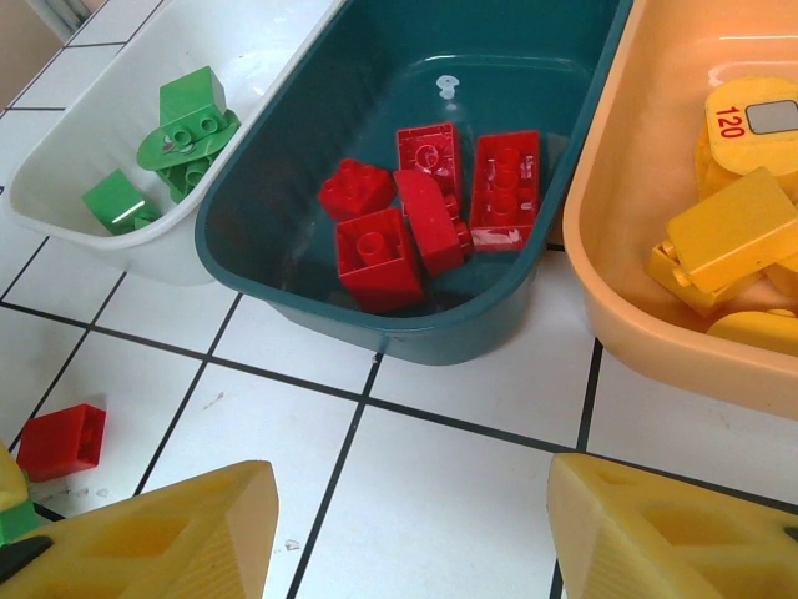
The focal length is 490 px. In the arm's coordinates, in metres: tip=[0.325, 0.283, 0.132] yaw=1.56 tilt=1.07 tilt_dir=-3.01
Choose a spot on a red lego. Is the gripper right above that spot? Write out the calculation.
Red lego: pixel (60, 439)
Spot straight below the gripper: (492, 560)
Offset right in the image ≈ -0.216 m
Offset up in the image ≈ 0.063 m
Image right, in the arm's axes = (cos(yaw), sin(yaw)) = (cos(1.56), sin(1.56)) = (0.011, 1.000)
Image up, in the arm's axes = (-sin(yaw), cos(yaw)) = (-1.000, 0.011)
Move = offset right * image right + offset up * image up = -0.216 * (0.011, 1.000) + 0.063 * (-1.000, 0.011) = (-0.065, -0.215) m
New position = tip + move = (0.325, 0.283) + (-0.065, -0.215) = (0.260, 0.068) m
Distance to move = sqrt((-0.065)^2 + (-0.215)^2) = 0.225 m
Lined up (within 0.02 m)? 0.225 >= 0.02, so no
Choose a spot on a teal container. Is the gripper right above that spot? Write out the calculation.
Teal container: pixel (499, 332)
Spot straight below the gripper: (492, 560)
Offset right in the image ≈ 0.016 m
Offset up in the image ≈ 0.084 m
Image right, in the arm's axes = (cos(yaw), sin(yaw)) = (cos(1.56), sin(1.56)) = (0.011, 1.000)
Image up, in the arm's axes = (-sin(yaw), cos(yaw)) = (-1.000, 0.011)
Move = offset right * image right + offset up * image up = 0.016 * (0.011, 1.000) + 0.084 * (-1.000, 0.011) = (-0.084, 0.017) m
New position = tip + move = (0.325, 0.283) + (-0.084, 0.017) = (0.241, 0.300) m
Distance to move = sqrt((-0.084)^2 + 0.017^2) = 0.086 m
Lined up (within 0.02 m)? 0.086 >= 0.02, so no
